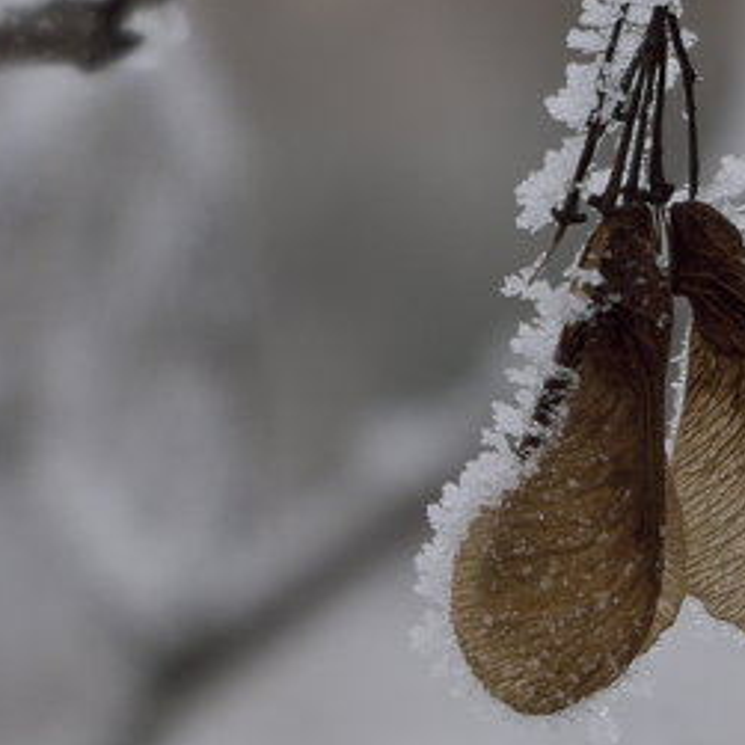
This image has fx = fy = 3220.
The depth of the point at (135, 25) is 22.0 cm.
The point at (722, 241) lies at a distance from the brown seed pod @ (580, 500) of about 1.9 cm.
The vector from the point at (135, 25) to the point at (719, 577) has a length of 5.5 cm.
